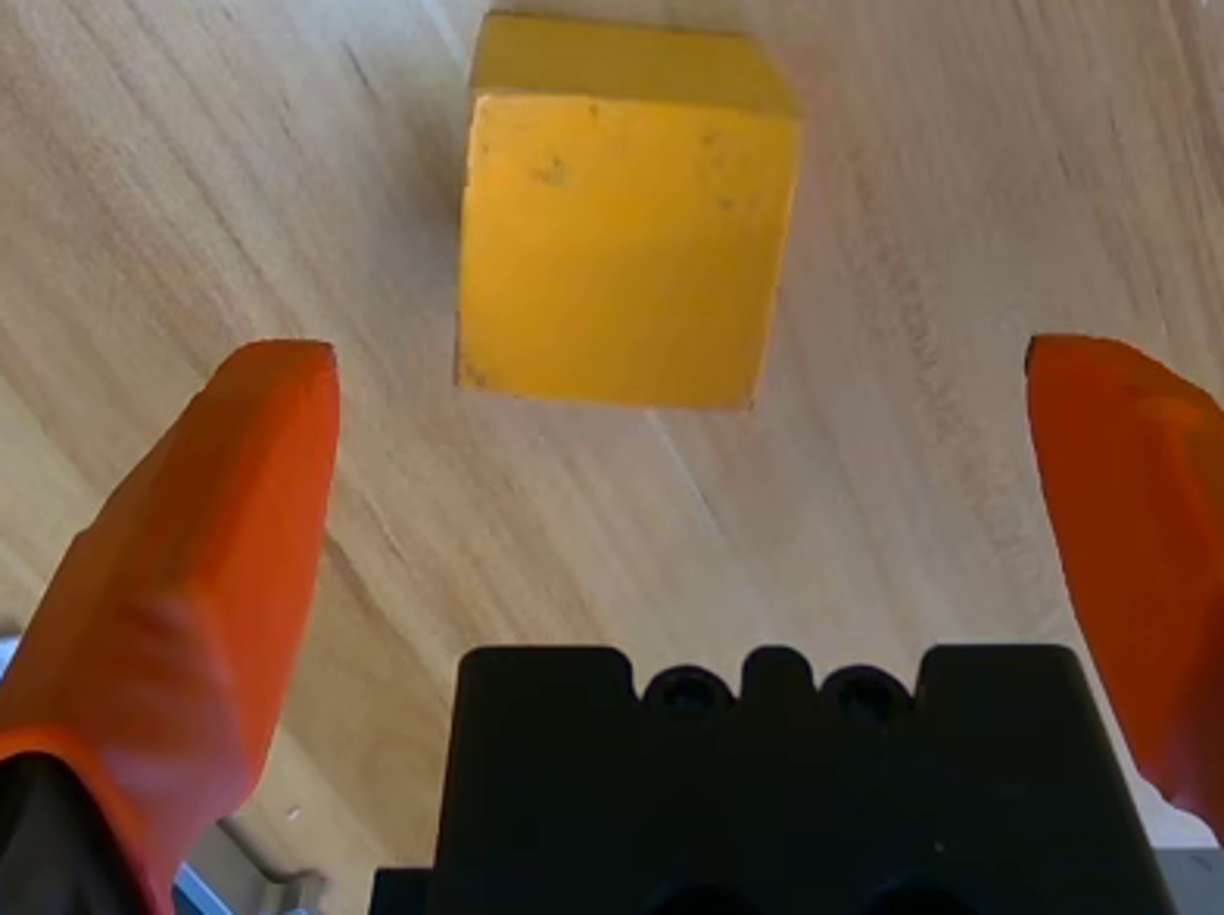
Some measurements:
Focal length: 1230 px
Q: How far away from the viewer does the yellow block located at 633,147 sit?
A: around 141 millimetres
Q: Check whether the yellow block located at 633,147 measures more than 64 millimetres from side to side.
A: no
